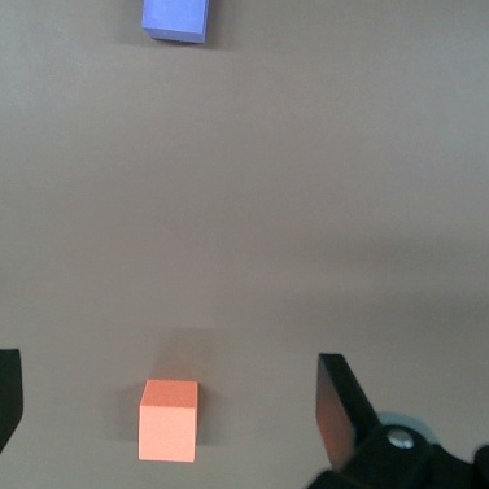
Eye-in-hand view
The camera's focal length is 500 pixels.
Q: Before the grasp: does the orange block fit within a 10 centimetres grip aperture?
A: yes
